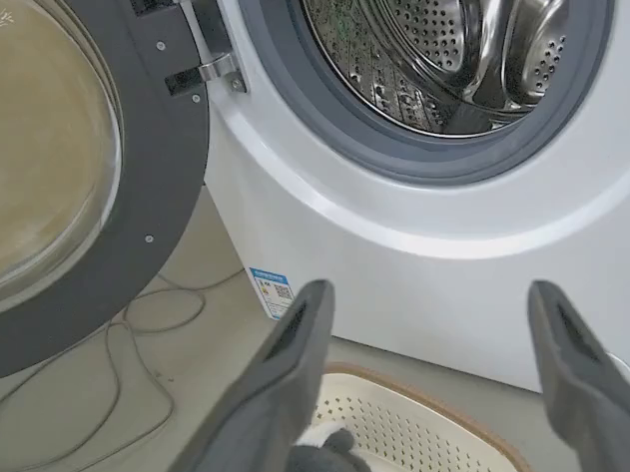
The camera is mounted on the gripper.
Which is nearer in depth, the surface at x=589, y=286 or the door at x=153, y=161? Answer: surface at x=589, y=286
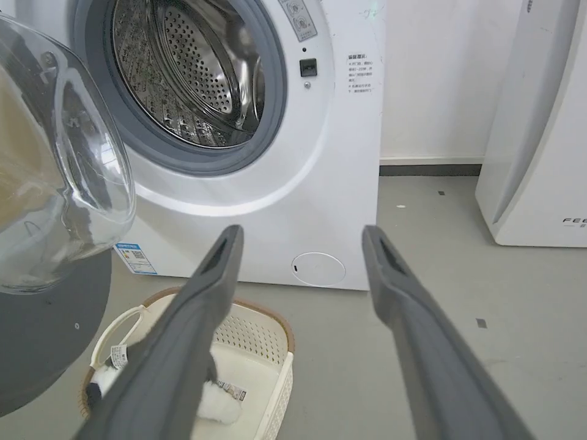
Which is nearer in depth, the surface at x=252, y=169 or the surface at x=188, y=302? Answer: surface at x=188, y=302
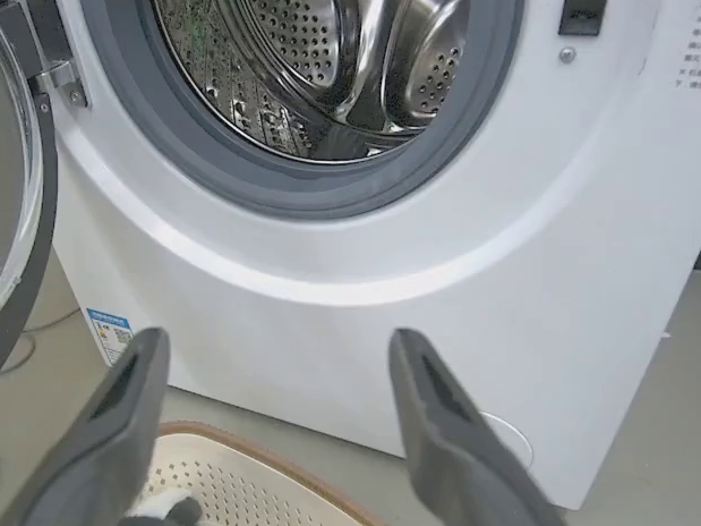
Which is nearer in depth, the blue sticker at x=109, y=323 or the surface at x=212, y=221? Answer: surface at x=212, y=221
